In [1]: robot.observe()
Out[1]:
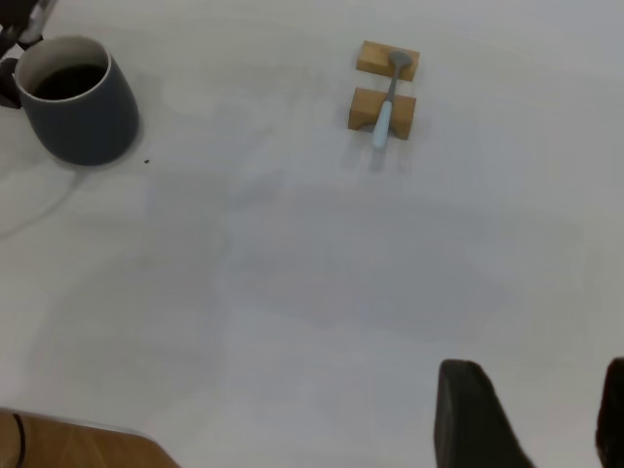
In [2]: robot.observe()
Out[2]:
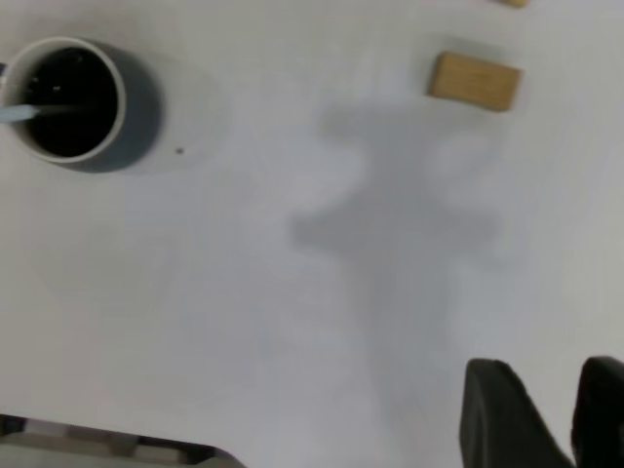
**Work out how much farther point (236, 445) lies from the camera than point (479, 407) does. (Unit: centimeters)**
40.4 centimetres

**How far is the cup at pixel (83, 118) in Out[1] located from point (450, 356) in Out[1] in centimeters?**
36.3 centimetres

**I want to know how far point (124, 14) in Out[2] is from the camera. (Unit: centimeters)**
46.1 centimetres

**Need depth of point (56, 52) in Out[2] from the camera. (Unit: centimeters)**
41.0 centimetres

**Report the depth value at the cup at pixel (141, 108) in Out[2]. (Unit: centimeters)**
41.9 centimetres

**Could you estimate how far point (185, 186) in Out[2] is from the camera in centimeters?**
48.0 centimetres

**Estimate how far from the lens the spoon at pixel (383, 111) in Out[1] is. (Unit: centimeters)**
56.2 centimetres

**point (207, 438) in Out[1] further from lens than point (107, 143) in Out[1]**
no

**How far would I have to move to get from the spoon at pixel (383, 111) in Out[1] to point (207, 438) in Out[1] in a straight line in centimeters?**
32.9 centimetres

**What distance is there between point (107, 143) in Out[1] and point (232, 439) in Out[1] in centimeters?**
28.5 centimetres

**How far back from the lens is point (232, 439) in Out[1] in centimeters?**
44.4 centimetres

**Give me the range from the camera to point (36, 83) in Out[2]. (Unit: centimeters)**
41.9 centimetres

